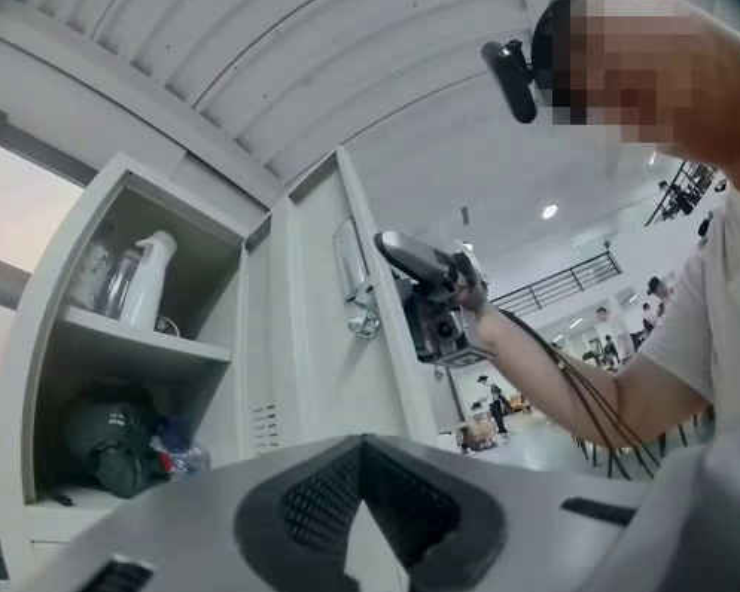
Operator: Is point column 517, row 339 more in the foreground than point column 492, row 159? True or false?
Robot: True
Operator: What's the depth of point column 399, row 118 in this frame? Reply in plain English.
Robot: 117.0 centimetres or so.
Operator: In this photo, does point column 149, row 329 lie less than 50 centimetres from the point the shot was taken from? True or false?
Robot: True
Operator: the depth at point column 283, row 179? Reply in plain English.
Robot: 135.3 centimetres or so.
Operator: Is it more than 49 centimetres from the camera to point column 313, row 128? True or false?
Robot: True
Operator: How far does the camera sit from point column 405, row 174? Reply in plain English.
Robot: Somewhere near 150.1 centimetres.
